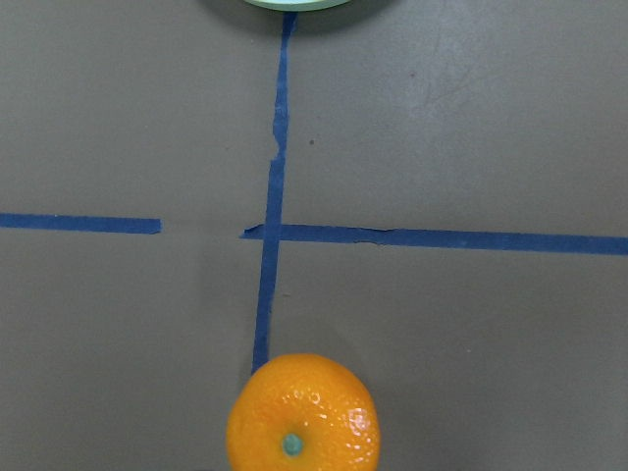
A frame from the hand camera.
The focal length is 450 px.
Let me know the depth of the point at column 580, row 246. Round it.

Around 10 in.

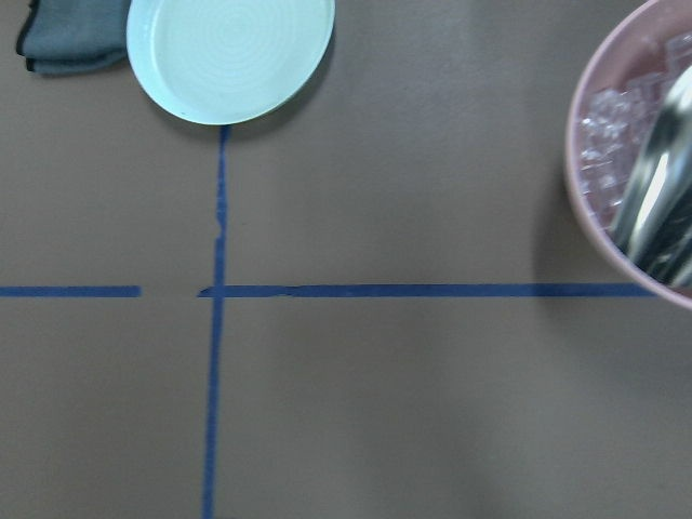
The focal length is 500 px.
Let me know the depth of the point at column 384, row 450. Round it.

Around 15 in.

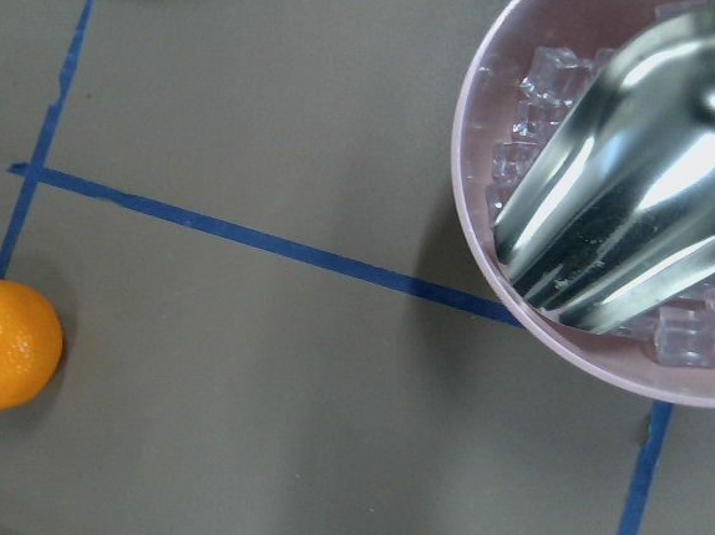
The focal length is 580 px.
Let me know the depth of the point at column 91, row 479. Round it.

Around 14 in.

